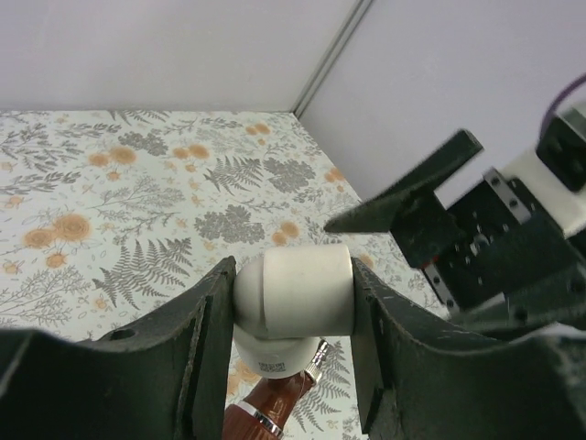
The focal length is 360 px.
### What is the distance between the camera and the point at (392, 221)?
approximately 289 millimetres

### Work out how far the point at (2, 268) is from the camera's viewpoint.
approximately 419 millimetres

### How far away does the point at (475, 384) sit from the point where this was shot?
approximately 49 millimetres

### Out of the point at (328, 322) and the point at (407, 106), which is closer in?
the point at (328, 322)

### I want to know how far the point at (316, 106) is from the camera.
approximately 1001 millimetres

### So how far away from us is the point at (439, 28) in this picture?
approximately 751 millimetres

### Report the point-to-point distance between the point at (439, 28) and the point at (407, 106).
approximately 167 millimetres

